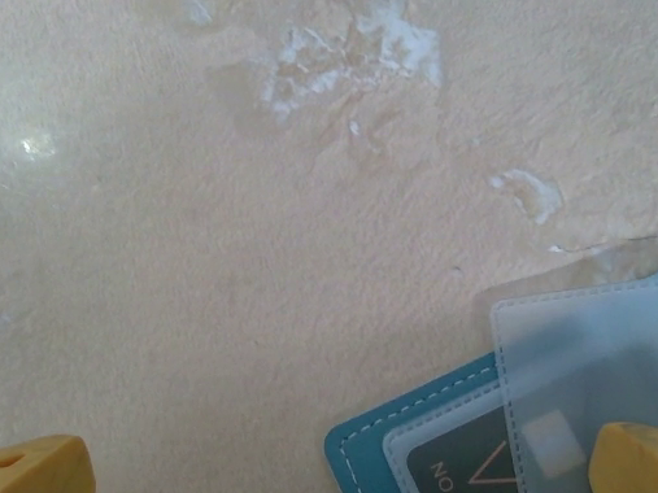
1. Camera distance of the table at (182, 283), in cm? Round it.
12 centimeters, roughly.
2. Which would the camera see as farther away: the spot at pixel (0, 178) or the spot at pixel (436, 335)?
The spot at pixel (0, 178) is farther.
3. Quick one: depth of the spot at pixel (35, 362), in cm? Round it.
Approximately 12 centimeters.
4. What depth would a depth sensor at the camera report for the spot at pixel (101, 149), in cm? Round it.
It's about 12 centimeters away.
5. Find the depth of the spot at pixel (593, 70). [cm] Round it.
11 centimeters.
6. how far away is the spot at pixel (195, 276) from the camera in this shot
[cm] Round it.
It's roughly 12 centimeters from the lens.
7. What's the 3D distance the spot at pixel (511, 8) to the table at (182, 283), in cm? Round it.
It comes to 10 centimeters.
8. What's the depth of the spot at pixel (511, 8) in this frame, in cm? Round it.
Somewhere near 11 centimeters.
